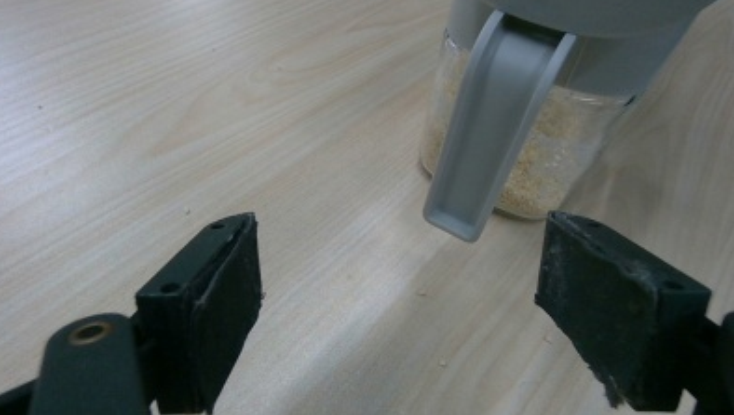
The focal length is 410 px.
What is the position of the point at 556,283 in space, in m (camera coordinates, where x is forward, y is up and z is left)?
(0.091, -0.017, -0.043)

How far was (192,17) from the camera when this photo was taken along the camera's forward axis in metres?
0.277

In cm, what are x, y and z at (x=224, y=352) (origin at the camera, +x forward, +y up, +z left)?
(7.5, -2.7, 2.6)

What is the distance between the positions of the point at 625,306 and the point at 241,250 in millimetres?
73

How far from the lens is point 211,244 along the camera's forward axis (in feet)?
0.258

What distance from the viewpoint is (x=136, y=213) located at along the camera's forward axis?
0.170 metres

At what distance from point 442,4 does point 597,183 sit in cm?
19.6

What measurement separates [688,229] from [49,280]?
0.267 m

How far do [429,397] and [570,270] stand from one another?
7.1 centimetres

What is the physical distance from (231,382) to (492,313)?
0.311 feet

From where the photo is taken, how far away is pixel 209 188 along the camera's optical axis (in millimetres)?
181

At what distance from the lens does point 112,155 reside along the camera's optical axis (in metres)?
0.190

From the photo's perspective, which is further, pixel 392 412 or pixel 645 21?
pixel 392 412

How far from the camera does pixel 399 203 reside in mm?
183

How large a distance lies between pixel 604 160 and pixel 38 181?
0.890 feet

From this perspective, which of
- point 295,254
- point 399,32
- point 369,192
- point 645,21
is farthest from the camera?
point 399,32

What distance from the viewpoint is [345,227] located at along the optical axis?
173mm

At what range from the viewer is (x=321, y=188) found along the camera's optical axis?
0.186 metres

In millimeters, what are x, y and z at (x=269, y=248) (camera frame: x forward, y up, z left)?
(164, -17, 39)

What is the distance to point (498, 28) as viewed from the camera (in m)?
0.107

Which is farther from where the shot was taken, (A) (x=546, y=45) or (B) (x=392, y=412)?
(B) (x=392, y=412)

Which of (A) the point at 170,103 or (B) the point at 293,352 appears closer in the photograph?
(B) the point at 293,352

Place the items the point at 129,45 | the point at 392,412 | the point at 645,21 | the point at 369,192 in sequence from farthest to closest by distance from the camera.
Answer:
the point at 129,45
the point at 369,192
the point at 392,412
the point at 645,21
